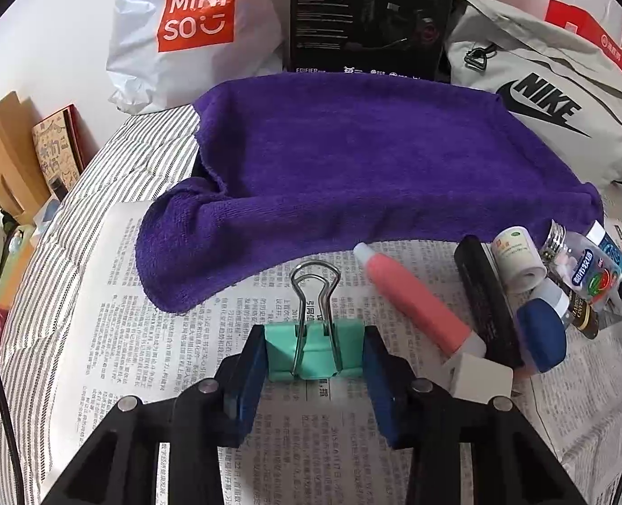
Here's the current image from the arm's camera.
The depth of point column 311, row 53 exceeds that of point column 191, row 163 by 0.086 metres.
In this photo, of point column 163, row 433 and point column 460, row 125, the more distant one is point column 460, row 125.
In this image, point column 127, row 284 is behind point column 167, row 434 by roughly 0.076 metres.
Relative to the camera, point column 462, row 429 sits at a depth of 0.059 metres.
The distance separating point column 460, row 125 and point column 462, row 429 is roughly 0.307 metres.
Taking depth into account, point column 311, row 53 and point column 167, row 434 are 0.397 metres apart.
